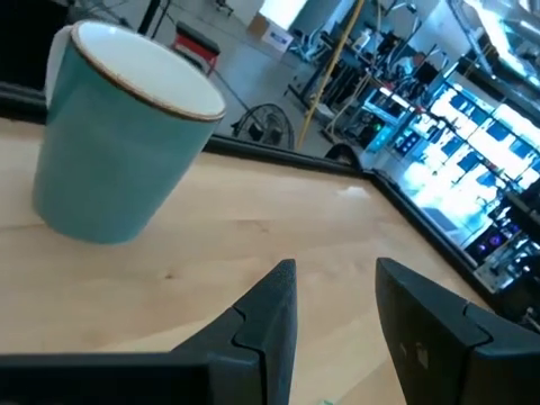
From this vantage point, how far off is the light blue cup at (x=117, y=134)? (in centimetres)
About 21.1 centimetres from the camera.
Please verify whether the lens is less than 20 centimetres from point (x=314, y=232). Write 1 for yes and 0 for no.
0
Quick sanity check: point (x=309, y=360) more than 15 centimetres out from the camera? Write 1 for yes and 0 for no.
1
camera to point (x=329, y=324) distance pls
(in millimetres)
I'd say 339 millimetres.
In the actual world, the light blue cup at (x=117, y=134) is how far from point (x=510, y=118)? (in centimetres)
I get 462.7 centimetres.
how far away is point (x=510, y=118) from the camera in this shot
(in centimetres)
That's 382.3 centimetres.
